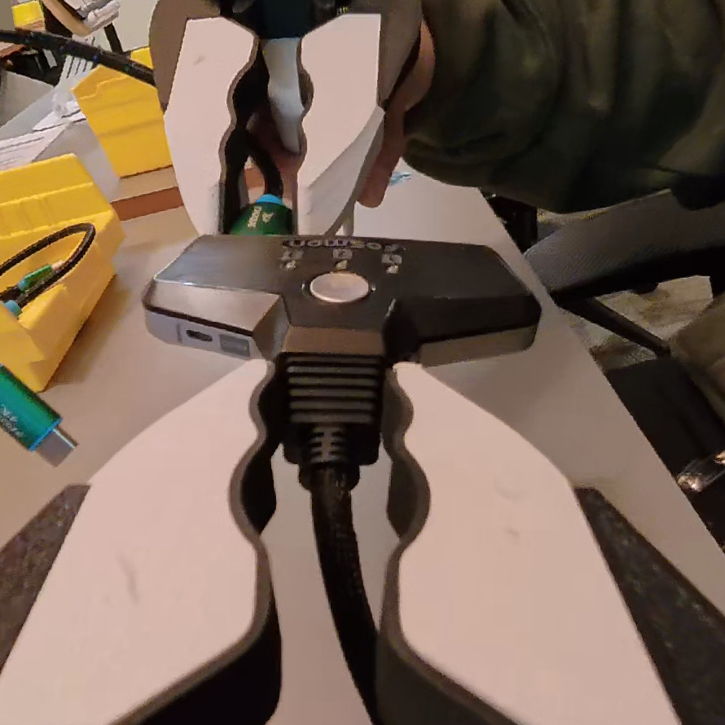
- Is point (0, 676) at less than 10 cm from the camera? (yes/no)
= Yes
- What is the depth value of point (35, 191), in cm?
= 57.5
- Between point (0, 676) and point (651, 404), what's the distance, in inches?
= 13.8
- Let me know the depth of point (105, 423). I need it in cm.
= 40.0
